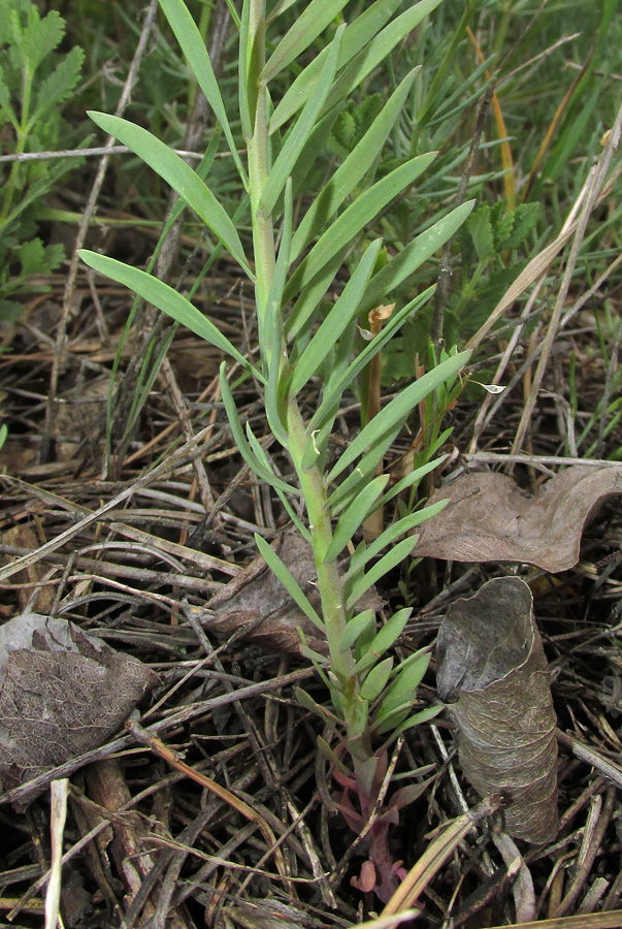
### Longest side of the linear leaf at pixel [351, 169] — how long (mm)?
About 38 mm

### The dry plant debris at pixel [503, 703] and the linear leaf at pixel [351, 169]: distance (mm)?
About 104 mm

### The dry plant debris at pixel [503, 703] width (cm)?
About 2.0 cm

